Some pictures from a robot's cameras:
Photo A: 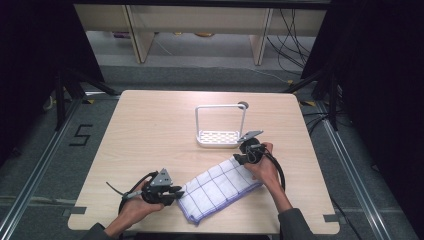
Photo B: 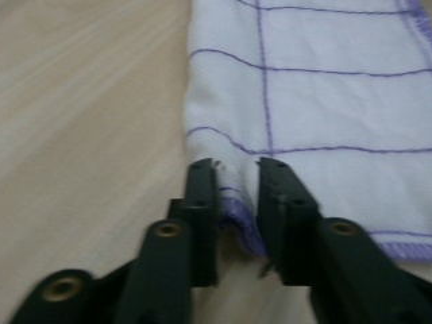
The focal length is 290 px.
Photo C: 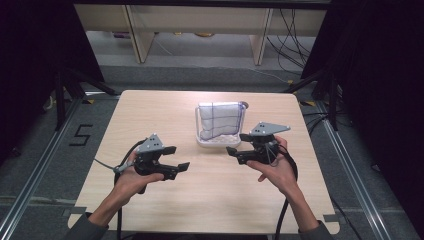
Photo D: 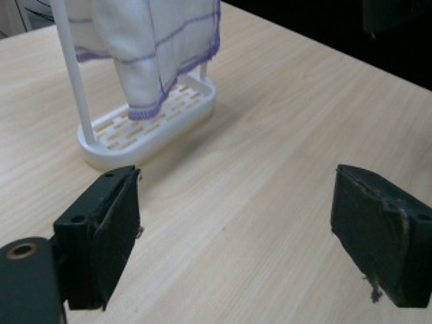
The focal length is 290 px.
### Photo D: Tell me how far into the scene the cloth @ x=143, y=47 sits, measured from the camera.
19.5 cm.

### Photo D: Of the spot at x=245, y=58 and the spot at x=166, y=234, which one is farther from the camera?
The spot at x=245, y=58.

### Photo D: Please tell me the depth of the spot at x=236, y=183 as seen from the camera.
28.4 cm.

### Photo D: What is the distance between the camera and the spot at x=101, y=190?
8.0 cm.

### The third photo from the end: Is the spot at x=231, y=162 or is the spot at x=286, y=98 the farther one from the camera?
The spot at x=286, y=98.

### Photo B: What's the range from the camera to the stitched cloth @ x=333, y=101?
13.1 cm.

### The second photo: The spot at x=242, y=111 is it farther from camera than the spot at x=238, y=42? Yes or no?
No.

